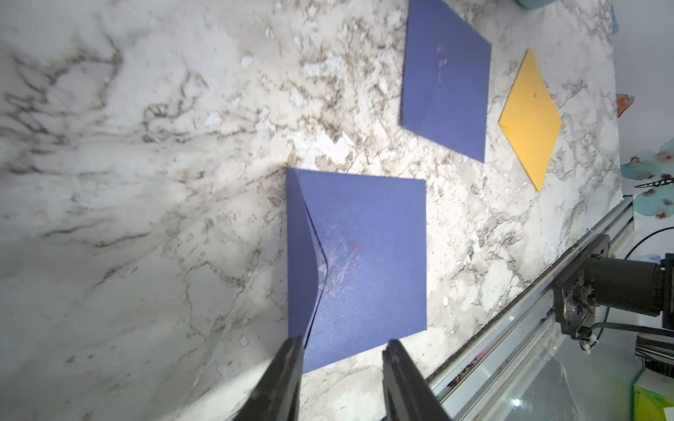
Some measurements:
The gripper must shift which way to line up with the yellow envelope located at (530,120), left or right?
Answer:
right
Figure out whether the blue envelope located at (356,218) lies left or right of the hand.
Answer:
right
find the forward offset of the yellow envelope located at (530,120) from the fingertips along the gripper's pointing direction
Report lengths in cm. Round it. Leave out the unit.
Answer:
23
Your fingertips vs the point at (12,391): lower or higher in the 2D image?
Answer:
higher
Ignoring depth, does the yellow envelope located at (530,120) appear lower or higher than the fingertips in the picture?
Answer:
higher
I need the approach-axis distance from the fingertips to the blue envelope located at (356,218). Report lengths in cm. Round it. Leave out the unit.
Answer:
7
